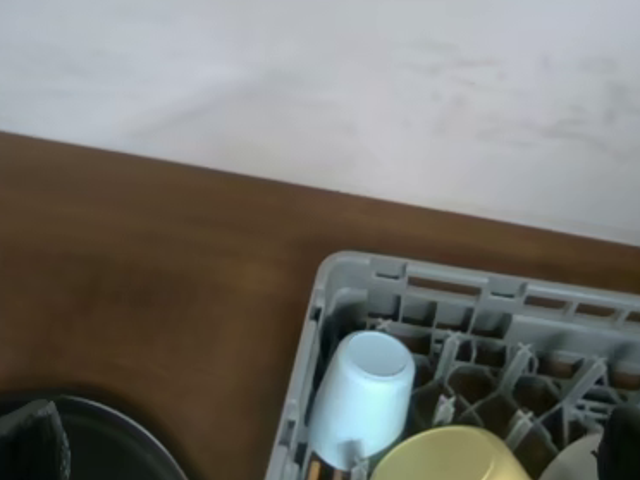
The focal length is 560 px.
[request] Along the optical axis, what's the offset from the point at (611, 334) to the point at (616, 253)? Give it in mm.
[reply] 134 mm
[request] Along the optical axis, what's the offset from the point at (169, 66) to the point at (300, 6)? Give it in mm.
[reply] -94 mm
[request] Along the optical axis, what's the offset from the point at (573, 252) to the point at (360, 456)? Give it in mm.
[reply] -181 mm
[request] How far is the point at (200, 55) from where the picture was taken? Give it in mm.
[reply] 543 mm
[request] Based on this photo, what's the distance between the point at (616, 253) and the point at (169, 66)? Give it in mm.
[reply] 500 mm
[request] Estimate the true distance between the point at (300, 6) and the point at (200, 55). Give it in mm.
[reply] 124 mm
